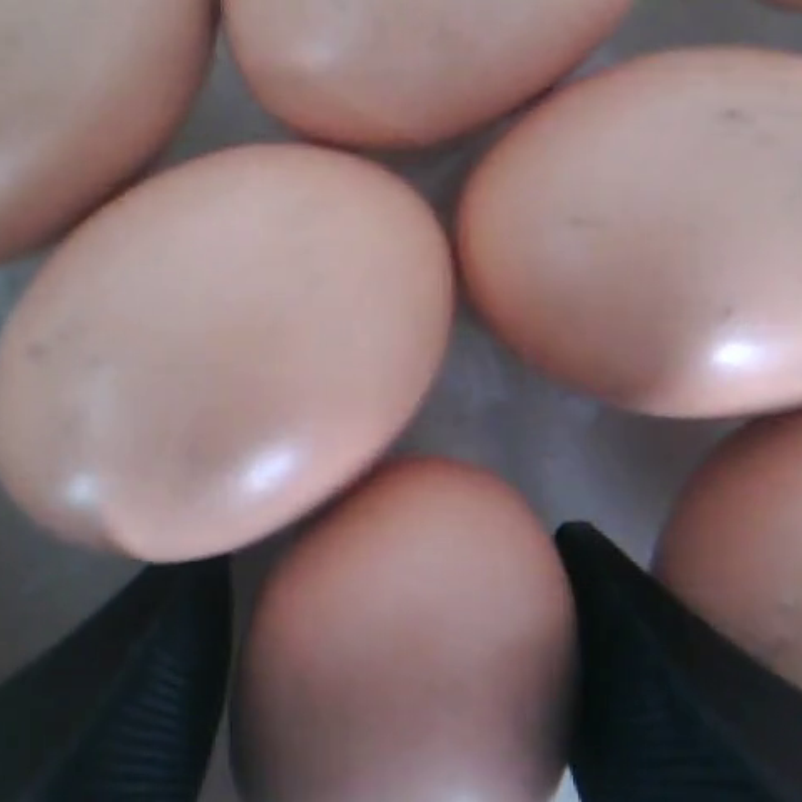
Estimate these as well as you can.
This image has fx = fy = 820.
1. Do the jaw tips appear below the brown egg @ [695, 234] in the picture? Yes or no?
yes
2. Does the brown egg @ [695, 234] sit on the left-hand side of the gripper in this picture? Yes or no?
no
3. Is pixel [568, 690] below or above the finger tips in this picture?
below
